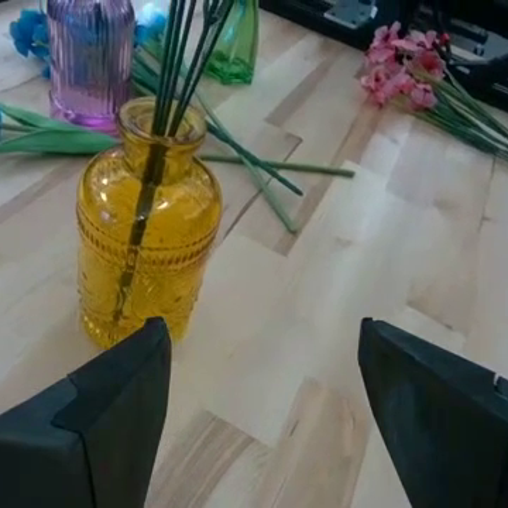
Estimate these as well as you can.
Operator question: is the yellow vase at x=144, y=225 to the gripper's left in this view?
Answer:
Yes
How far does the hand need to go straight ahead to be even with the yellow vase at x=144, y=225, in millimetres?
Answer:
85
